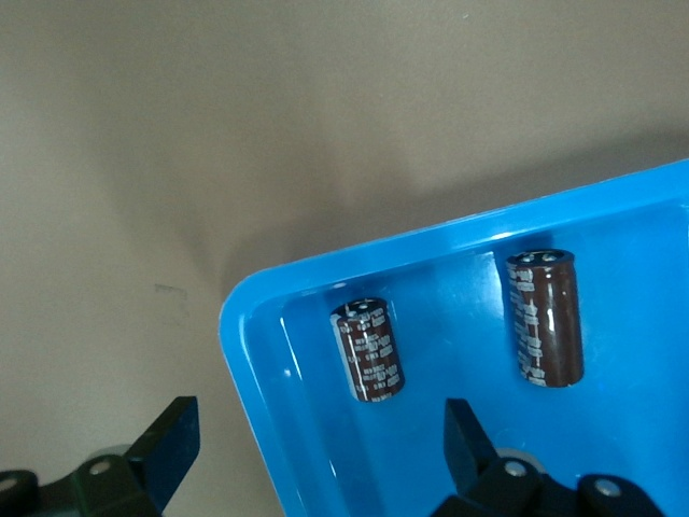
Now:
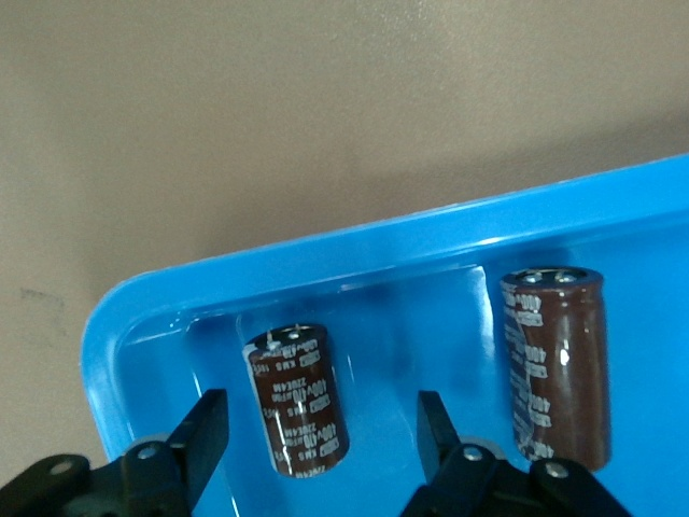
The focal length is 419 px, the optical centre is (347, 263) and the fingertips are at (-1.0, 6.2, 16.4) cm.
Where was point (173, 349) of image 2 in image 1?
[275, 319]
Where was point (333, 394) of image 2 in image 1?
[394, 344]
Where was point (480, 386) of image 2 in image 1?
[494, 334]
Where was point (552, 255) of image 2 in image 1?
[542, 241]
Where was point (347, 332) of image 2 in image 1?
[399, 302]
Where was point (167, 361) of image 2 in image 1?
[272, 328]
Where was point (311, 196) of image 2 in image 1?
[368, 209]
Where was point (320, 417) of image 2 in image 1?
[386, 360]
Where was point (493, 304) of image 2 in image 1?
[501, 277]
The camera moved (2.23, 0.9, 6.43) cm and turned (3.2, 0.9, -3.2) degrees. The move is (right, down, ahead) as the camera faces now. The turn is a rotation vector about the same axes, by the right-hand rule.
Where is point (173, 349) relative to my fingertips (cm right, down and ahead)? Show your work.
Match in image 1: (275, 319)
Lens distortion: small
Corrected for the turn = (275, 319) rotated by (-3.2, -0.9, 3.2) degrees = (264, 339)
Parallax in x = 264 − 173 = 91 px
Pixels from centre = 264 − 347 = -83 px
Depth = (focal length × move right − pixels from centre × move ahead) / parallax = (419 × 2.23 − (-83) × 6.43) / 91 = (934.37 − (-533.69)) / 91 = 1468.06 / 91 = 16.1 cm
Right of the camera = (x − centre x) × depth / focal length = (173 − 347) × 16.1 / 419 = -6.7 cm
Down from the camera = (y − centre y) × depth / focal length = (349 − 263) × 16.1 / 419 = 3.3 cm
From the fingertips = (right, down, depth) − fingertips = (-6.7, 3.3, 16.1) − (-1.0, 6.2, 16.4) = (-5.7, -2.9, -0.3) cm
Between the fingers? no
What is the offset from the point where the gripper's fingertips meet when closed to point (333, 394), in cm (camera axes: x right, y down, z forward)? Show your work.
Match in image 1: (394, 344)
Lens distortion: small
Corrected for the turn = (394, 344) rotated by (-3.2, -0.9, 3.2) degrees = (383, 371)
Parallax in x = 383 − 333 = 50 px
Pixels from centre = 383 − 347 = 36 px
Depth = (focal length × move right − pixels from centre × move ahead) / parallax = (419 × 2.23 − 36 × 6.43) / 50 = (934.37 − 231.48) / 50 = 702.89 / 50 = 14.1 cm
Right of the camera = (x − centre x) × depth / focal length = (333 − 347) × 14.1 / 419 = -0.5 cm
Down from the camera = (y − centre y) × depth / focal length = (394 − 263) × 14.1 / 419 = 4.4 cm
From the fingertips = (right, down, depth) − fingertips = (-0.5, 4.4, 14.1) − (-1.0, 6.2, 16.4) = (0.5, -1.8, -2.3) cm
Between the fingers? no
